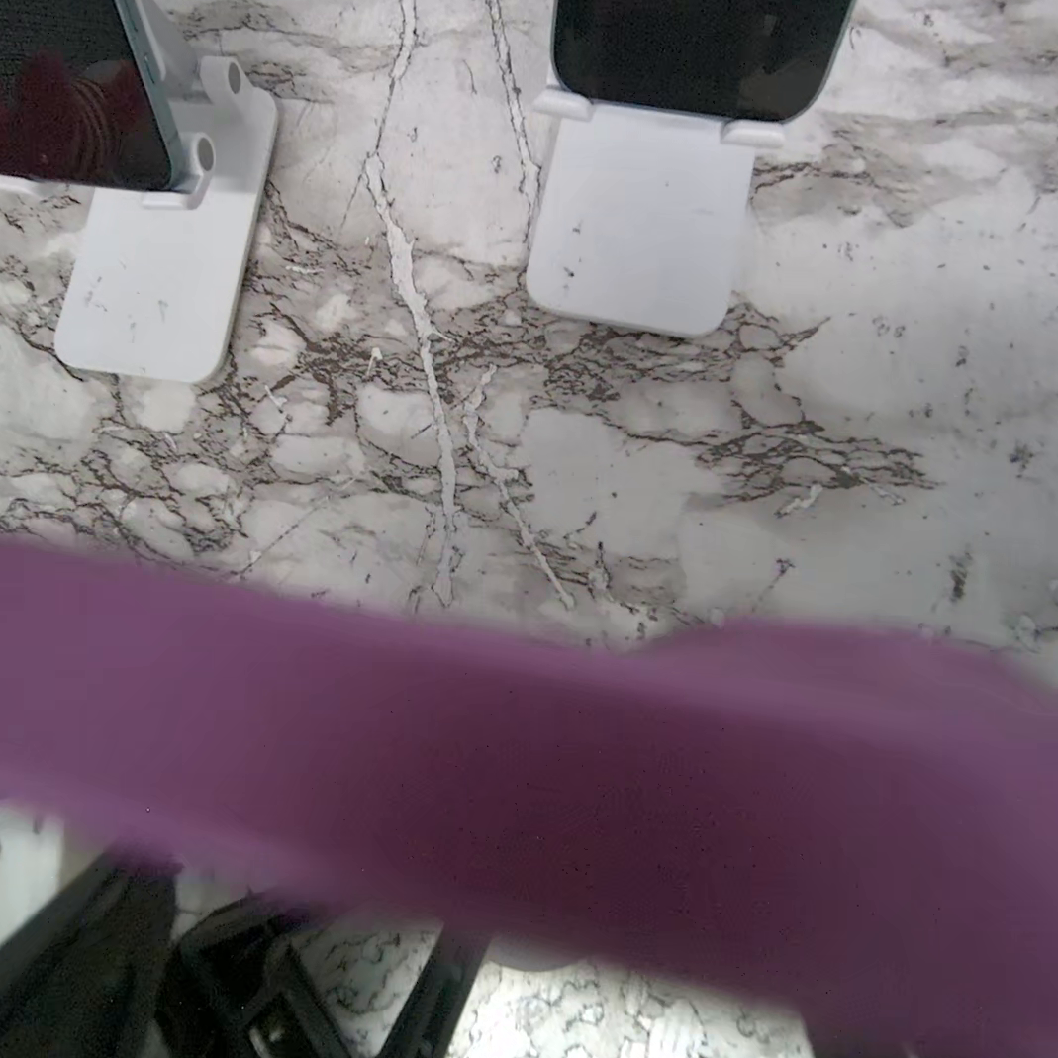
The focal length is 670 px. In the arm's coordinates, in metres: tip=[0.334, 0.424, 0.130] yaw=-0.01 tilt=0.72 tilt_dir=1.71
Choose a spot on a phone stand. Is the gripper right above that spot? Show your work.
Phone stand: pixel (633, 261)
Going straight down, the gripper lands at: (527, 768)
Gap right in the picture ≈ 0.038 m
Gap up in the picture ≈ 0.152 m
Picture right, in the arm's axes = (cos(yaw), sin(yaw)) = (cos(-0.01), sin(-0.01)) = (1.000, -0.010)
Picture up, in the arm's axes = (-sin(yaw), cos(yaw)) = (0.010, 1.000)
Move = gap right · picture right + gap up · picture up = 0.038 · (1.000, -0.010) + 0.152 · (0.010, 1.000) = (0.040, 0.152) m
Target = tip + move = (0.334, 0.424) + (0.040, 0.152) = (0.374, 0.576) m
Distance to move = √(0.040² + 0.152²) = 0.157 m
Lined up (within 0.02 m)? 0.157 ≥ 0.02, so no
